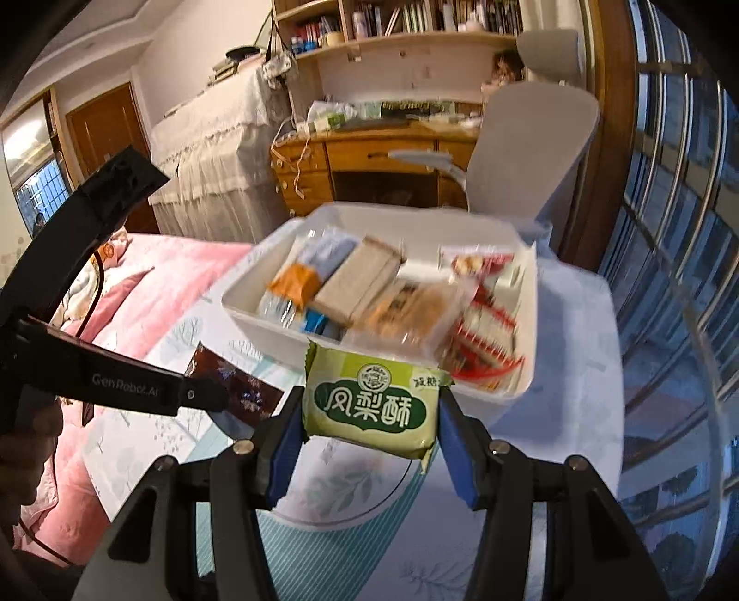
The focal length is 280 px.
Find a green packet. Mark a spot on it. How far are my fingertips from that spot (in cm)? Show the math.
Where the fingertips would meet: pixel (372, 395), depth ≈ 12.9 cm
Green packet: pixel (368, 401), depth ≈ 11.0 cm
Forward = object depth − fingertip depth = 11.0 − 12.9 = -1.9 cm
Right of the fingertips ≈ -0.2 cm
Down from the fingertips ≈ -0.3 cm
Total distance = √(forward² + right² + down²) = √((-1.9)² + (-0.2)² + (-0.3)²) = 1.9 cm
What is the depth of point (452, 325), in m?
0.24
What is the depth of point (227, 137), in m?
1.18
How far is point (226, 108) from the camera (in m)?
1.12
